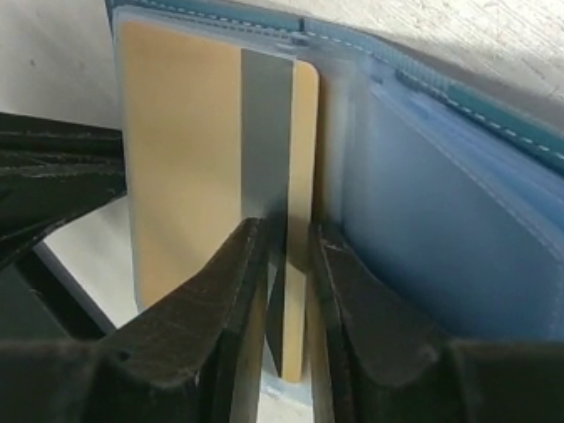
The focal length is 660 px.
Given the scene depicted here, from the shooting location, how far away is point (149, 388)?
0.140 feet

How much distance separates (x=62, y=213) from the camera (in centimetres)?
18.7

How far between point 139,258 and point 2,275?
141mm

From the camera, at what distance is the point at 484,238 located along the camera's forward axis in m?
0.107

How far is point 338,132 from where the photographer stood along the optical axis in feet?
0.432

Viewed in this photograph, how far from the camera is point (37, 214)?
0.601 feet

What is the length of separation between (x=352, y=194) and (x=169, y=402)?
0.308 ft

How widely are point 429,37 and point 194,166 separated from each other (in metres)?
0.067

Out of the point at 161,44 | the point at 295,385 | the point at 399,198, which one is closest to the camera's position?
the point at 399,198

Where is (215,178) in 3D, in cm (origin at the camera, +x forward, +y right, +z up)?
(15.7, -1.6, 0.8)

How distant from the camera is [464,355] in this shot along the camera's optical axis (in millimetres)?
35

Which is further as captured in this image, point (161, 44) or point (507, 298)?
point (161, 44)

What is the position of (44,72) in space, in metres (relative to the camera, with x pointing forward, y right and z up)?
(0.211, -0.077, 0.045)

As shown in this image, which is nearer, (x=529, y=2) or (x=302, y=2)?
(x=529, y=2)

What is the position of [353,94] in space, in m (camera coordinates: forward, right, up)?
(0.126, 0.014, 0.023)

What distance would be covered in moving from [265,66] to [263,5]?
1.6 cm

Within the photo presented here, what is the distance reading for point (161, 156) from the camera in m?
0.165

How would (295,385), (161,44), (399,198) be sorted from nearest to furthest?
(399,198) < (161,44) < (295,385)

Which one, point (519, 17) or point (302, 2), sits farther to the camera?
point (302, 2)

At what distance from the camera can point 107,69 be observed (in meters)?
0.187

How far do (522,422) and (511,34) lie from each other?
8.8 centimetres

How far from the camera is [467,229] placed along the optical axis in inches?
4.30
